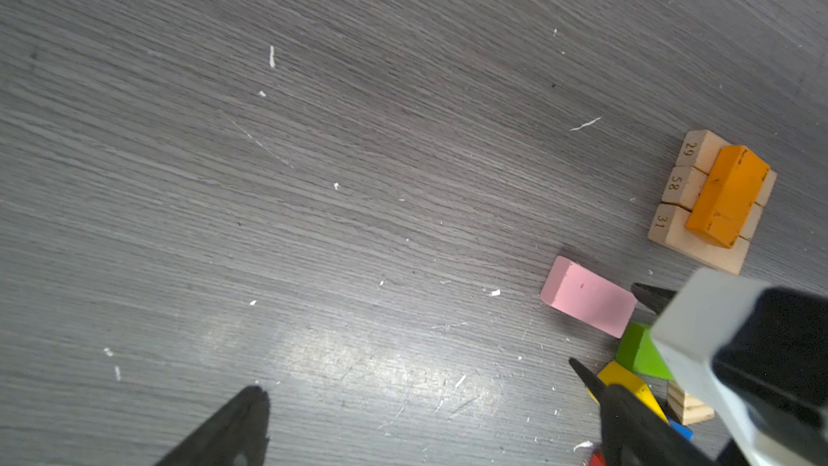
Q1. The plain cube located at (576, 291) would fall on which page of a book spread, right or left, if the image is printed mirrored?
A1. left

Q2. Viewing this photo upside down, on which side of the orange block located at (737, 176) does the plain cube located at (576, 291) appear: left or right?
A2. right

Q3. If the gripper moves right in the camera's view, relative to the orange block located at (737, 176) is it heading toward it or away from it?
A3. toward it

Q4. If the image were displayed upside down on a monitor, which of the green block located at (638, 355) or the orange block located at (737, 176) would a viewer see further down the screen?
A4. the orange block

